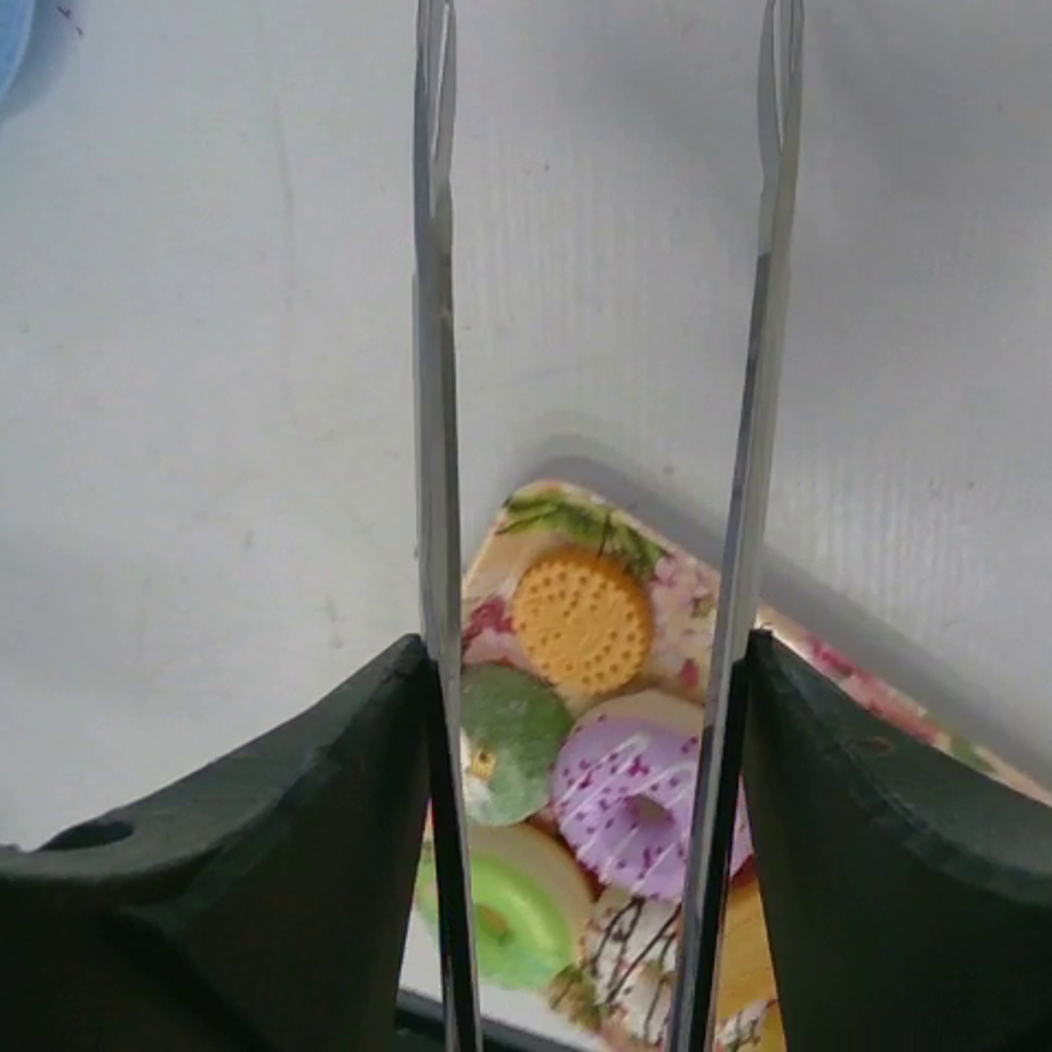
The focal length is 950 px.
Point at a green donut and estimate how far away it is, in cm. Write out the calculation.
Pixel: (513, 713)
Opposite edges: (517, 671), (517, 822)
Apparent size = 822 - 671 = 151 px
Real size ~ 5.1 cm
Distance from the camera = focal length * real size / apparent size = 950 * 5.1 / 151 = 32.1 cm
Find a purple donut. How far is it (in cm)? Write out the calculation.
Pixel: (623, 798)
Opposite edges: (615, 886), (631, 694)
Apparent size = sqrt((631 - 615)**2 + (886 - 694)**2) = 193 px
Real size ~ 6.5 cm
Distance from the camera = focal length * real size / apparent size = 950 * 6.5 / 193 = 32.0 cm
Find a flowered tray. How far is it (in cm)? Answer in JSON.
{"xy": [577, 724], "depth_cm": 30.9}
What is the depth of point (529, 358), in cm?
28.8
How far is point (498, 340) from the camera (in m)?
0.290
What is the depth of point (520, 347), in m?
0.288
